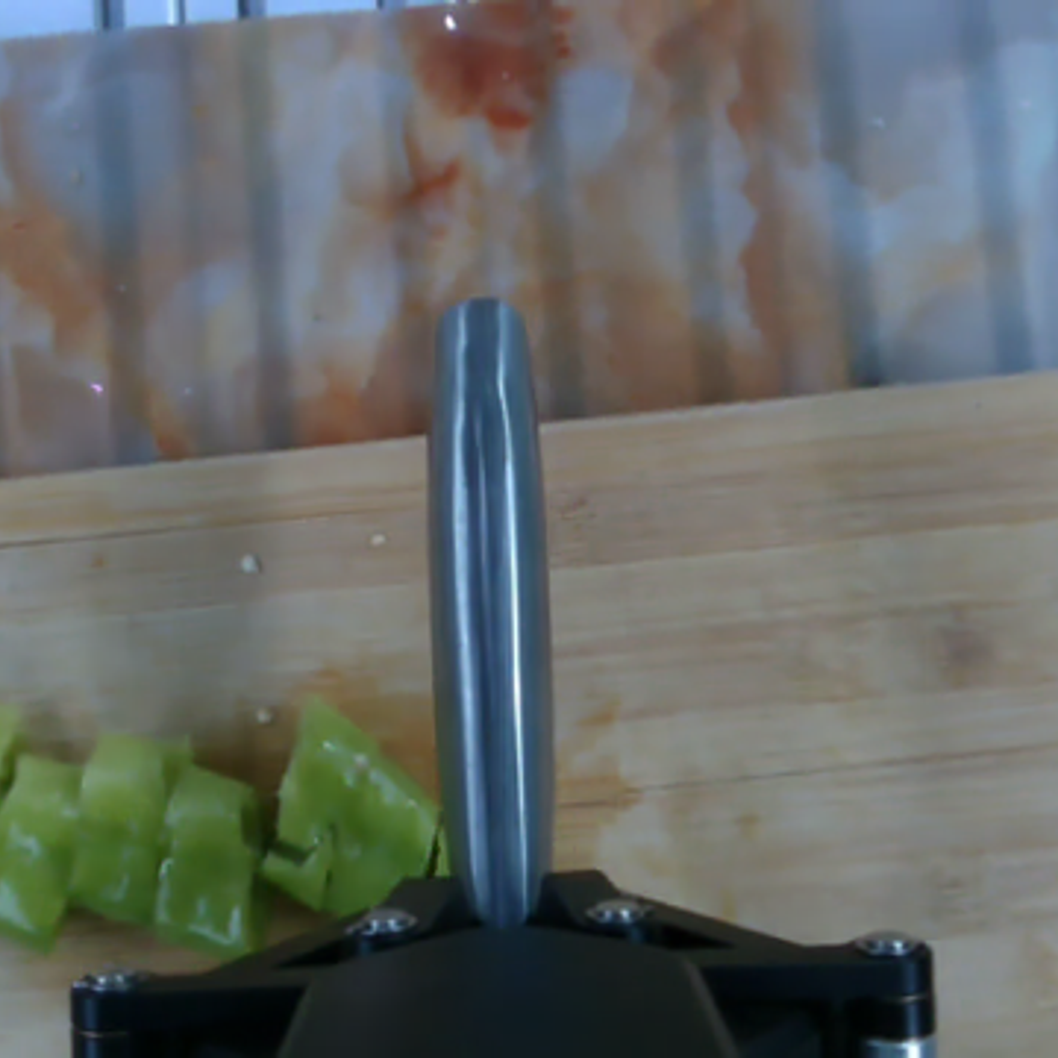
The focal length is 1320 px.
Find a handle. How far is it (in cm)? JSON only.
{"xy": [486, 671], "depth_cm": 14.9}
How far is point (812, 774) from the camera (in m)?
0.336
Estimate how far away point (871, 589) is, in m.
0.340
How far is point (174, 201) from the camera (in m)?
0.374
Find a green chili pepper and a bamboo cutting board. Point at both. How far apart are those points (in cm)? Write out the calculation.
Green chili pepper: at (22, 877), depth ≈ 32.1 cm
Bamboo cutting board: at (897, 603), depth ≈ 33.9 cm
Offset across the image ≈ 22.6 cm
Depth offset = 33.9 − 32.1 = 1.8 cm
Total distance = √(offset across the image² + depth offset²) = √(22.6² + 1.8²) = 22.7 cm
